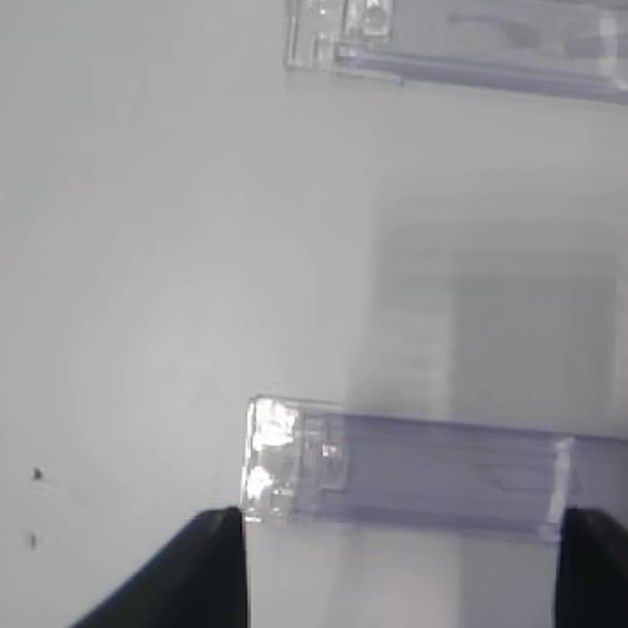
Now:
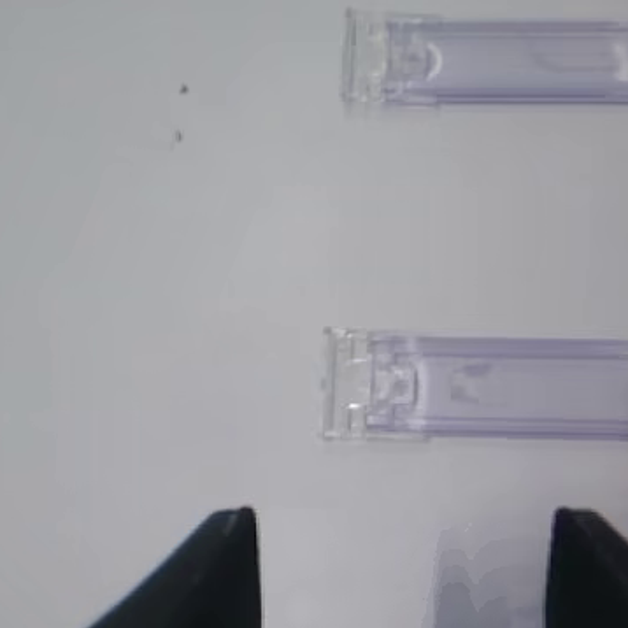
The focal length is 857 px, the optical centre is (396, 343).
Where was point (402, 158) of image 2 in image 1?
[313, 592]
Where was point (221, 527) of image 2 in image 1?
on the gripper
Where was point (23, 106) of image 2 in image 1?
out of view
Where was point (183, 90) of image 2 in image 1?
[39, 473]
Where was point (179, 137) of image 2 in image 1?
[35, 541]
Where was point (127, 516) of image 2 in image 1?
out of view
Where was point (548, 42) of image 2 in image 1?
[503, 452]
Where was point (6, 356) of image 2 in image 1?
out of view
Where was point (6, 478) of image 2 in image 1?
out of view
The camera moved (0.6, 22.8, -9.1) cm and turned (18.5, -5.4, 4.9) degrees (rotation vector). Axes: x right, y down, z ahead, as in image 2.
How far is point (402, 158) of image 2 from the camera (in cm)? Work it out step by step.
Same point in image 1: (313, 592)
Lens distortion: small
Corrected for the turn = (313, 592) rotated by (-18.5, 5.4, -4.9) degrees = (426, 938)
Shift in y = 938 − 158 = 780 px
Pixels from centre = 938 − 343 = 595 px
Depth = (focal length × move down − pixels from centre × move ahead) ÷ shift = (857 × 22.8 − 595 × (-9.1)) ÷ 780 = (19539.6 − (-5414.5)) ÷ 780 = 24954.1 ÷ 780 = 32.0 cm
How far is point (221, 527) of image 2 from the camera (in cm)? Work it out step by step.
Same point in image 1: it moves with the camera, so can't triangulate
Estimated depth ≈ 10.8 cm
